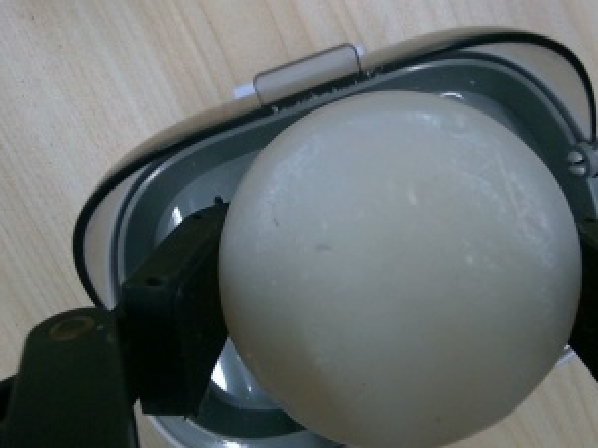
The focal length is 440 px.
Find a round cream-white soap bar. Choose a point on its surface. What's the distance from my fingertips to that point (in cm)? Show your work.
Where the fingertips would meet: pixel (382, 230), depth: about 11.2 cm
Round cream-white soap bar: pixel (400, 260), depth: about 7.1 cm
Ahead = object depth - fingertip depth = 7.1 - 11.2 = -4.1 cm
Right of the fingertips: about 0.0 cm
Down from the fingertips: about 0.3 cm
Distance = sqrt(ahead^2 + right^2 + down^2) = sqrt((-4.1)^2 + 0.0^2 + 0.3^2) = 4.1 cm
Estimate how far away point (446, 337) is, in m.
0.07
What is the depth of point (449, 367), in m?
0.07
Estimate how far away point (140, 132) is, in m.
0.14
